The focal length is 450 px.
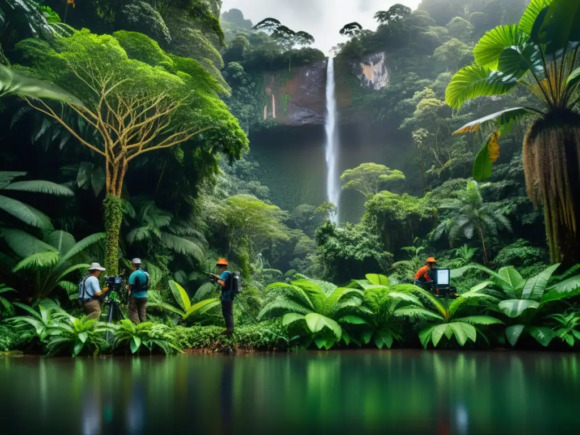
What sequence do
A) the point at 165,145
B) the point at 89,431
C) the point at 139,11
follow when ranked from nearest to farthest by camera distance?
the point at 89,431 < the point at 165,145 < the point at 139,11

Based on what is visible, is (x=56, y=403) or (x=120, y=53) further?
(x=120, y=53)

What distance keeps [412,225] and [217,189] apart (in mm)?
9755

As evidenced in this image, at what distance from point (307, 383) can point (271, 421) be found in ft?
4.69

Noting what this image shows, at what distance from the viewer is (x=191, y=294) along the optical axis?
15.3m

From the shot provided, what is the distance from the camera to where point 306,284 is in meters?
7.91

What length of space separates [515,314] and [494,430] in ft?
18.8

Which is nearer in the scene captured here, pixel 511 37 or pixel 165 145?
pixel 511 37

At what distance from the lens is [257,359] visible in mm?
5961

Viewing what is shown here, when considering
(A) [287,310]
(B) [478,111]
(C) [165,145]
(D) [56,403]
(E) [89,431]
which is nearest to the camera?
(E) [89,431]

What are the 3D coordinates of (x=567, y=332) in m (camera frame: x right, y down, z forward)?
(4.22, 1.75, 6.90)

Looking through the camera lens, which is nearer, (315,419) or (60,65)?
(315,419)

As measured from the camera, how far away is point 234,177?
36.9 meters

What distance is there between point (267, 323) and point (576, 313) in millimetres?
4980

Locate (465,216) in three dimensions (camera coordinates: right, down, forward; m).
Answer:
(6.99, -0.03, 18.02)

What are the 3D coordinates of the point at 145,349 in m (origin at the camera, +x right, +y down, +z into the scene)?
(-2.06, 1.89, 6.49)

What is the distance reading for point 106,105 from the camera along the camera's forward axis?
45.0 ft

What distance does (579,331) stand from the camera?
22.7 ft

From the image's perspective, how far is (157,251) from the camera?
47.3 feet

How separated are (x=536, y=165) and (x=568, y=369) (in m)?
5.85

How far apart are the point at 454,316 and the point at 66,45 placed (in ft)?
37.0

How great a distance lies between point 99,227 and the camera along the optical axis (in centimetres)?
1441

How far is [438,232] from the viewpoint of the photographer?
61.7ft
